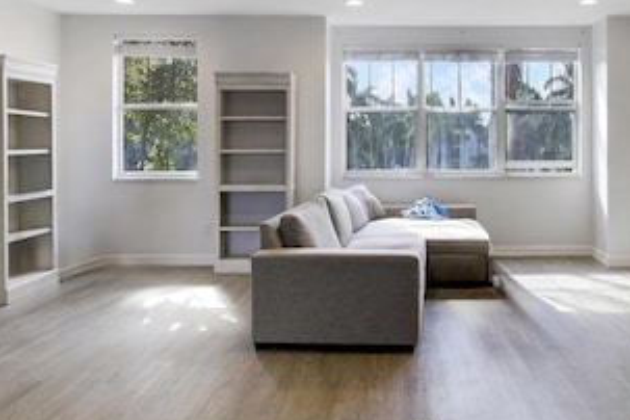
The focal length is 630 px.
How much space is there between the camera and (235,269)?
20.8ft

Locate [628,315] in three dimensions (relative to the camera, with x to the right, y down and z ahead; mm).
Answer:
(2275, 755, 4346)

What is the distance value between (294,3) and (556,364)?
3.88 metres

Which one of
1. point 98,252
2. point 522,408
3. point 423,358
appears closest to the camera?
point 522,408

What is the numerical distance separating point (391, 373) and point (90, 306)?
107 inches

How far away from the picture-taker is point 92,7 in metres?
6.16

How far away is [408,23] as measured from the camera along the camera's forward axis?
257 inches

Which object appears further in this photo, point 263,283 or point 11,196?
point 11,196

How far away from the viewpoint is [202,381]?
3.47 meters

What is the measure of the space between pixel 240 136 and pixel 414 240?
2.44m

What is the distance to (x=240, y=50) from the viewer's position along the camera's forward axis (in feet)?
21.1

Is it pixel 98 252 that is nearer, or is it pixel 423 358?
pixel 423 358

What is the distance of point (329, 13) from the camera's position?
6.09m

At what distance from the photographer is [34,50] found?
20.2 ft

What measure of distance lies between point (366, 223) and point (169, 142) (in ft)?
7.48

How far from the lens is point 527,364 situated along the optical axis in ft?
11.4

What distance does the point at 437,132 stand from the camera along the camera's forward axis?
22.7 ft

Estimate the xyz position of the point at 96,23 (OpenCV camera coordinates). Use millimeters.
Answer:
(-2189, -1922, 6588)

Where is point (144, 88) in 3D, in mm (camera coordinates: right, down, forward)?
(-1739, -1292, 6725)

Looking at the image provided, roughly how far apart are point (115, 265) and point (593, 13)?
18.0 feet

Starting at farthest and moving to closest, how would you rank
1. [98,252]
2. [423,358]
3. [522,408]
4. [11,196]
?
[98,252] > [11,196] > [423,358] > [522,408]

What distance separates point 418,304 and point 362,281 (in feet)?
1.21

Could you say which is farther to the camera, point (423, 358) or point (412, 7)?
point (412, 7)
